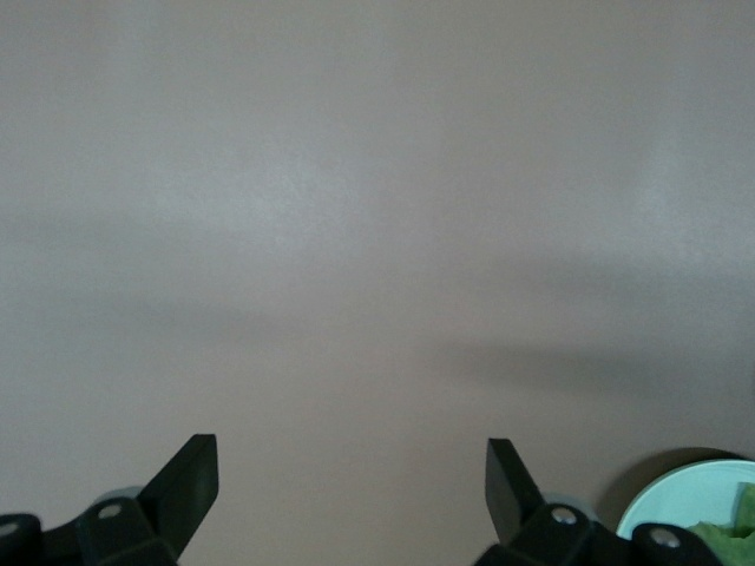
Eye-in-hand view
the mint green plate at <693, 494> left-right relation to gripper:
Right
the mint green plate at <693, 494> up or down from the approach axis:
Down
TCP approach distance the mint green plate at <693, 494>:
24.2 cm
